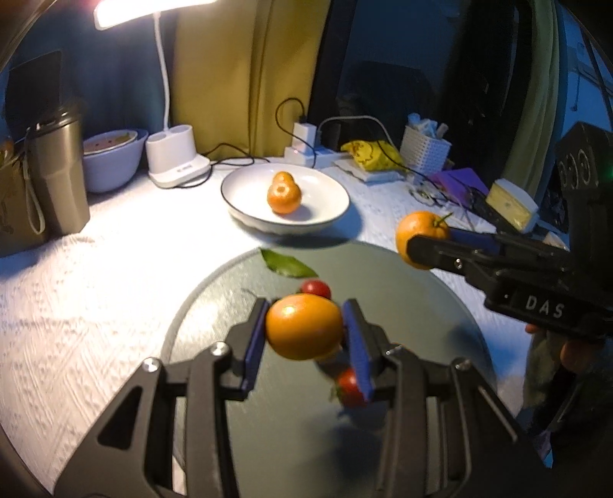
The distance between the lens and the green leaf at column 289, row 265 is 237 mm.
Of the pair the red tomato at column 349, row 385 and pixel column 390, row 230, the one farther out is pixel column 390, row 230.
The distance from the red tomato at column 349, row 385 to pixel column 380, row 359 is 78 mm.
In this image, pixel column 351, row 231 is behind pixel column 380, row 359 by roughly 236 mm.
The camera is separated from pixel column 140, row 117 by 291 mm.
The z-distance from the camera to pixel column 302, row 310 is 98 mm.
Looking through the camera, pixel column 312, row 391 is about 147 mm away.
